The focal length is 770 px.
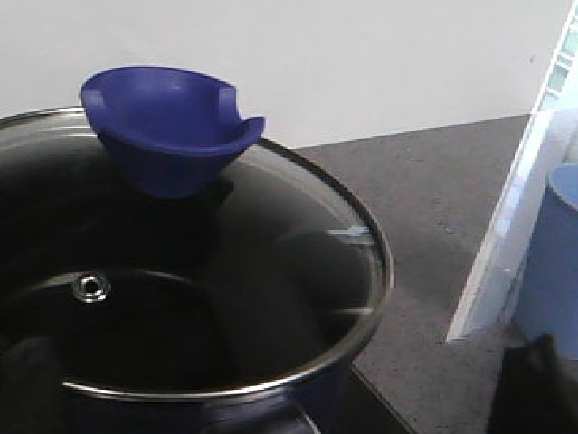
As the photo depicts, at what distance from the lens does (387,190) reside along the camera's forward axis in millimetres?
623

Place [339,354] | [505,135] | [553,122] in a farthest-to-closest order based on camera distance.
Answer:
[553,122], [505,135], [339,354]

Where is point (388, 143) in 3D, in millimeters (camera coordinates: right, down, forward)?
(91, -67, 703)

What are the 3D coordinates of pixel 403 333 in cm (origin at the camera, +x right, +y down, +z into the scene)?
(6.8, 6.9, 46.7)

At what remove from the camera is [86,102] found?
0.796 ft

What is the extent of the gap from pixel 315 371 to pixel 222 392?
0.029 m

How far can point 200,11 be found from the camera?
0.555 metres

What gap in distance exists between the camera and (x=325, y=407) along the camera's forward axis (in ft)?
0.800

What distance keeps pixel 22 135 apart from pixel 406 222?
0.341 meters

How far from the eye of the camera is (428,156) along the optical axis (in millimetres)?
694

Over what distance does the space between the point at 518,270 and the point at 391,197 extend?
11.3 centimetres

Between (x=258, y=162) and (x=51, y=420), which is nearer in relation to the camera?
(x=51, y=420)

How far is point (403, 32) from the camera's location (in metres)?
0.683

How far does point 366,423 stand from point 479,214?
268 mm

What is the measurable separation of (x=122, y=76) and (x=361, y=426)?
22.2 cm

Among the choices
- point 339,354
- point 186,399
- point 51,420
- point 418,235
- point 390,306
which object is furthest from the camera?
point 418,235

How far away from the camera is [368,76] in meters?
0.690

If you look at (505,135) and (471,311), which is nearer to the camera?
(471,311)

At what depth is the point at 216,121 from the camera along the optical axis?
0.268 m

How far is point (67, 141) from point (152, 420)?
0.149 metres

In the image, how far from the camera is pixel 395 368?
44.0 centimetres

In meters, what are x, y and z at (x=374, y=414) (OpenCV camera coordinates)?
(0.044, 0.101, 0.406)
